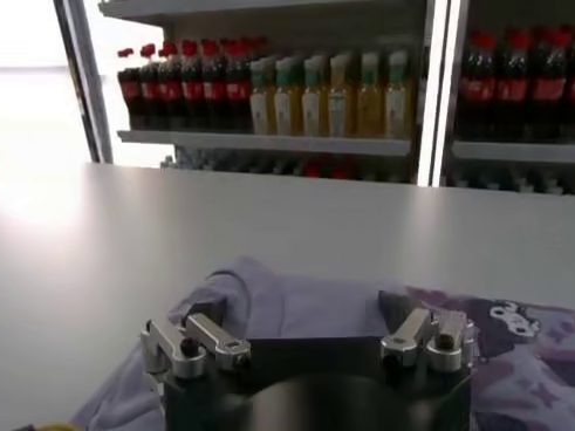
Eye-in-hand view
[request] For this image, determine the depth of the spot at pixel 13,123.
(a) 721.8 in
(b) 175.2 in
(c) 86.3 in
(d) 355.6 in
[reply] c
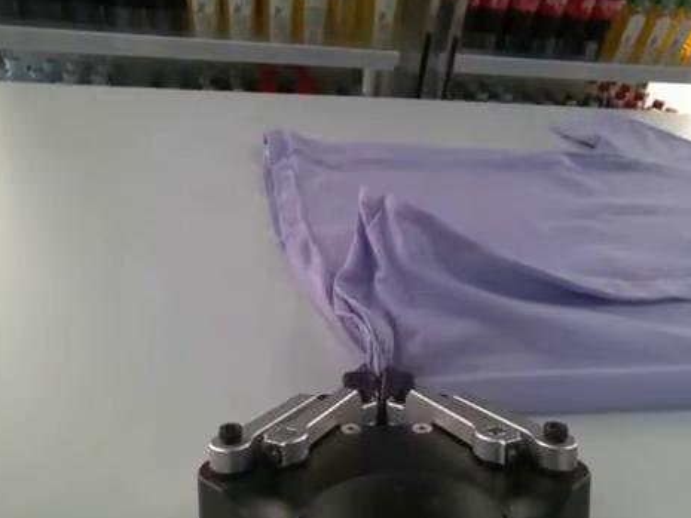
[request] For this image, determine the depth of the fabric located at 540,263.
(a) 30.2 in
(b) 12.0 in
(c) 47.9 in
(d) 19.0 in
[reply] b
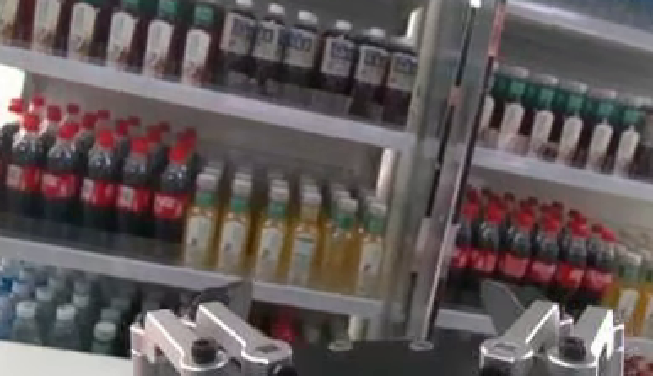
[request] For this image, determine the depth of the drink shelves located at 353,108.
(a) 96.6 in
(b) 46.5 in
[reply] b
